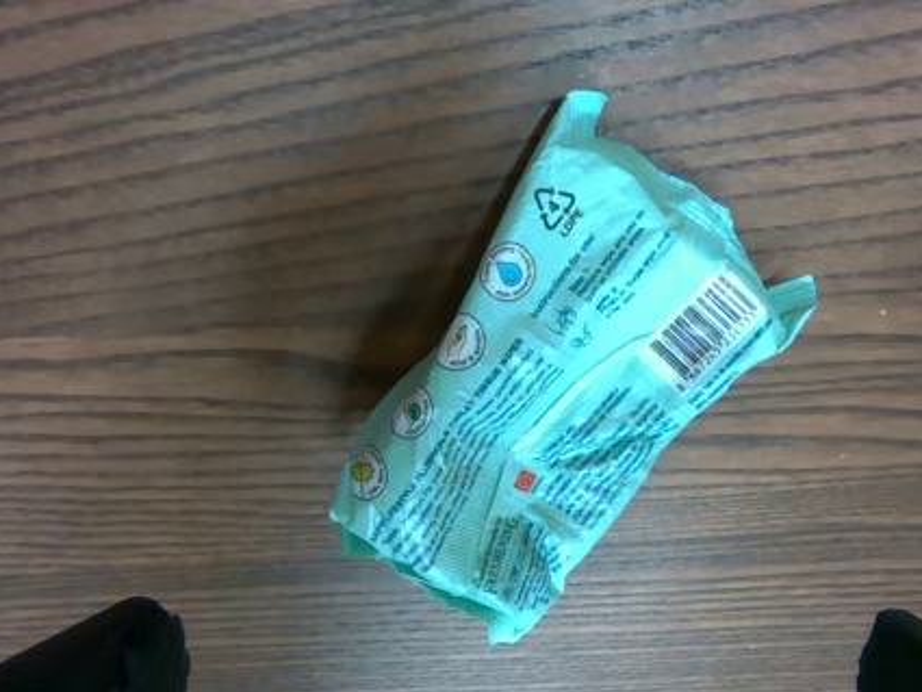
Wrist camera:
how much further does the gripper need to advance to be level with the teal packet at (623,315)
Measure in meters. 0.083 m
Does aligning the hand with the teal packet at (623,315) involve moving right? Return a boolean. true
